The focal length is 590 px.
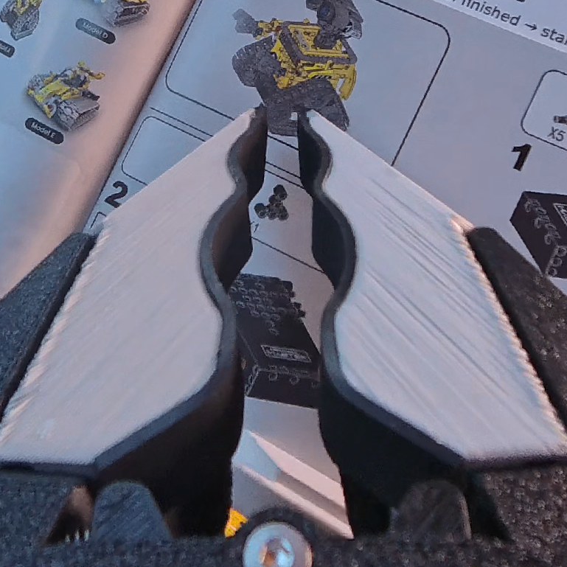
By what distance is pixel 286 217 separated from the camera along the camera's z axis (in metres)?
0.16

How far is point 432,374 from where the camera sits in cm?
7.6

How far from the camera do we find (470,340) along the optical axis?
8.0cm

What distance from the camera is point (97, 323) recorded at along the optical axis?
0.08 m

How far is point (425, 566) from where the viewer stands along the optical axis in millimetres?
57

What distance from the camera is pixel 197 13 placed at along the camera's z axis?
0.529 ft

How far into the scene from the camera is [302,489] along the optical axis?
0.16 meters
